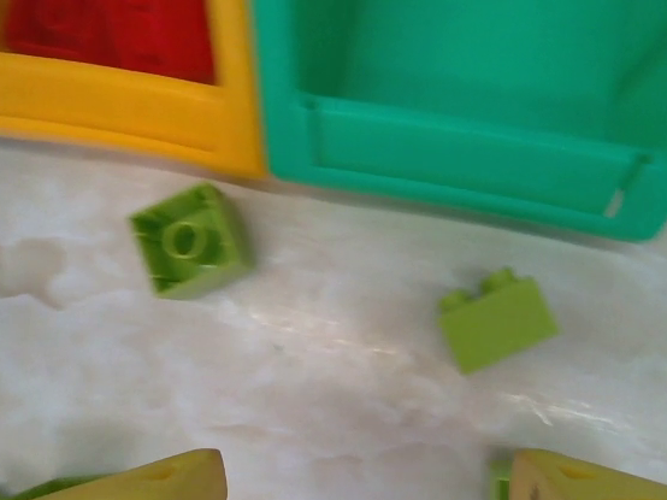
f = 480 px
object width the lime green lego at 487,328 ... 2 cm
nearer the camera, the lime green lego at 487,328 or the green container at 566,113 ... the lime green lego
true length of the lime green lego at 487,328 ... 3 cm
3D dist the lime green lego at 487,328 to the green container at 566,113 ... 9 cm
